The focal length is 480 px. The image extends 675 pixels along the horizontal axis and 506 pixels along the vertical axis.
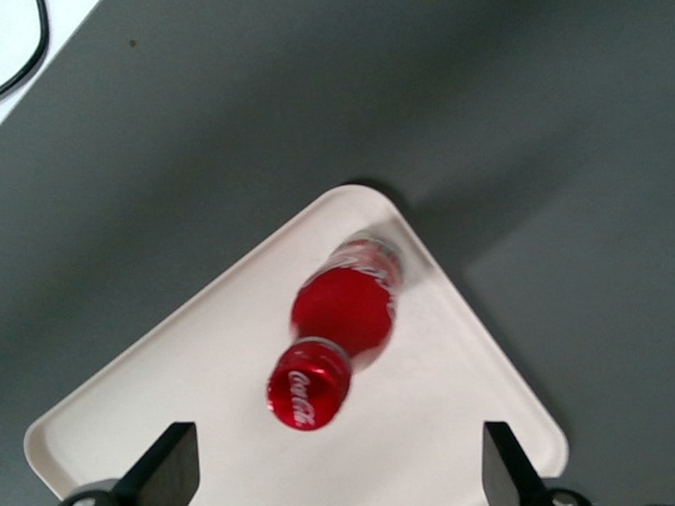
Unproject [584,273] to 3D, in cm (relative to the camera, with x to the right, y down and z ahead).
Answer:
(16.4, 1.4, 31.0)

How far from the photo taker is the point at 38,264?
0.372m

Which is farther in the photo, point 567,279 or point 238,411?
point 238,411

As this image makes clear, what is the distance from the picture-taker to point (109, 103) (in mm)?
339

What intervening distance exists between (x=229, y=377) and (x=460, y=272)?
187 mm

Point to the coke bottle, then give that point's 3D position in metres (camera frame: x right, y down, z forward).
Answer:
(341, 322), at (0.002, 0.031, 0.213)

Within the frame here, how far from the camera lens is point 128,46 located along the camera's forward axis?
329 millimetres

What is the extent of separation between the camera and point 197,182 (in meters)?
0.340

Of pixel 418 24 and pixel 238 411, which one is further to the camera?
pixel 238 411

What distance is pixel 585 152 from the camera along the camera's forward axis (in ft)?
0.970

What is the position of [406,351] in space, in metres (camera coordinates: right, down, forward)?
(0.049, 0.070, 0.339)

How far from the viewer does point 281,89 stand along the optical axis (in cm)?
31.8

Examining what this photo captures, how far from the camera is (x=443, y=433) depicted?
34.7 centimetres

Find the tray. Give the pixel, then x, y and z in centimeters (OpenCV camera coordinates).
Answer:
(435, 441), at (7.2, 14.0, 34.9)

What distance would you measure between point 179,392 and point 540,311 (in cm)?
27.3

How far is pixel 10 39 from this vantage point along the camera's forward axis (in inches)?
13.84

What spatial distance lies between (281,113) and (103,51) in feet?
0.418

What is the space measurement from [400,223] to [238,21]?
166 millimetres

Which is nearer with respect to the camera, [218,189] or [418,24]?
[418,24]
